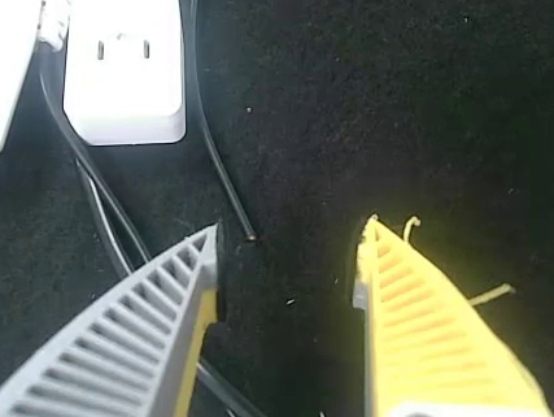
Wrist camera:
the white rectangular outlet socket at pixel (126, 50) z-depth	15.7 cm
the point at (452, 339) z-depth	9.7 cm
the point at (497, 61) z-depth	19.4 cm
the point at (452, 185) z-depth	17.9 cm
